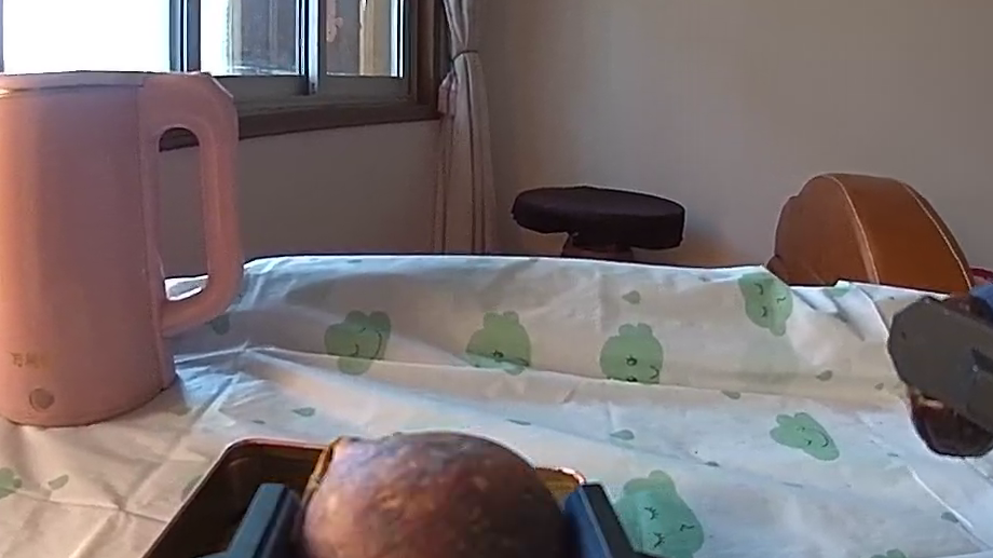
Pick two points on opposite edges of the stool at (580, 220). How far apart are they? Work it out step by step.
Actual span ≈ 58.1 cm
Edges: (511, 213), (683, 231)
Span in the image = √((683 - 511)² + (231 - 213)²) = 173 px
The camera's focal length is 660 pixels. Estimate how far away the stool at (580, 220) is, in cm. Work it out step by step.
Depth = focal length × actual span / span in the image = 660 × 58.1 / 173 = 221.7 cm
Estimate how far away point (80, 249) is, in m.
0.349
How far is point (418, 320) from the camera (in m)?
0.462
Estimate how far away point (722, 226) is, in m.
2.377
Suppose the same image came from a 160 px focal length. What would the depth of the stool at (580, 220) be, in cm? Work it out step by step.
Depth = focal length × actual span / span in the image = 160 × 58.1 / 173 = 53.7 cm
